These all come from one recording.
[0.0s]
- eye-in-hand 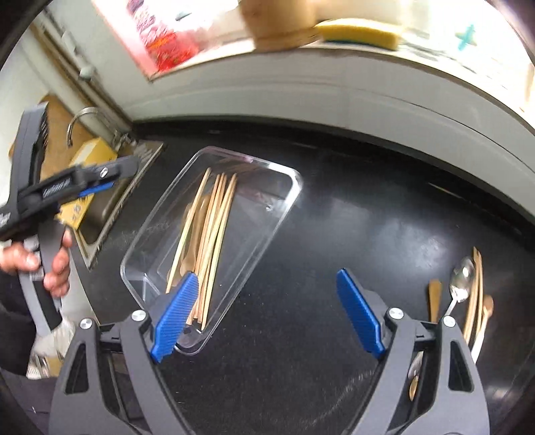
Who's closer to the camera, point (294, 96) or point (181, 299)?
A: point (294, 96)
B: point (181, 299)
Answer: B
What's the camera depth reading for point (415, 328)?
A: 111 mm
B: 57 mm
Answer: B
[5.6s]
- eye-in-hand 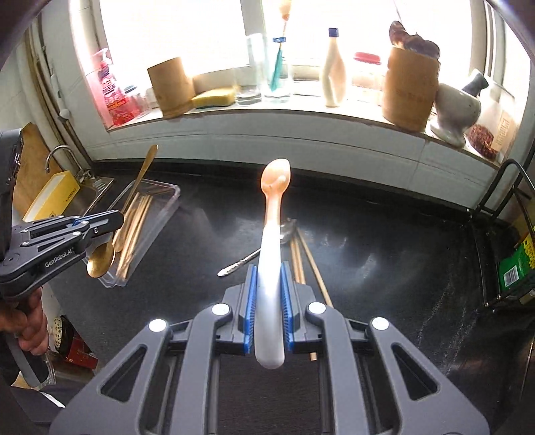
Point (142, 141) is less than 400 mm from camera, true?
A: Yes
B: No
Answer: B
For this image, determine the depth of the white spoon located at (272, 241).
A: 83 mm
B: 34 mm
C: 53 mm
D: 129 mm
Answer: D
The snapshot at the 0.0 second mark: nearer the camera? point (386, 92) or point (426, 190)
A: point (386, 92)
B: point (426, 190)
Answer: A
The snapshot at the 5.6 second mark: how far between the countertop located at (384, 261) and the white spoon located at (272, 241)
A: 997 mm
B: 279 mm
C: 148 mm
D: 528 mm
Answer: B
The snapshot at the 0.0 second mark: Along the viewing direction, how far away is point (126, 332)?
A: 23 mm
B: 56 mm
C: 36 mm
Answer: B
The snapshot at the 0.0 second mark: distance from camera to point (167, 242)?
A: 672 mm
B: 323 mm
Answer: B
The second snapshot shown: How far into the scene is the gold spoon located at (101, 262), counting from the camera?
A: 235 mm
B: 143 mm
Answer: B
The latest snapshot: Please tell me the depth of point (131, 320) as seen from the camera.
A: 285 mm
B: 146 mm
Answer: A
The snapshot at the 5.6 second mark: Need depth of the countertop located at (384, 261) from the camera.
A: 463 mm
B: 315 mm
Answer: B
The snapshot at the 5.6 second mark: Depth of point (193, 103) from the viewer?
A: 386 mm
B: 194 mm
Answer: A
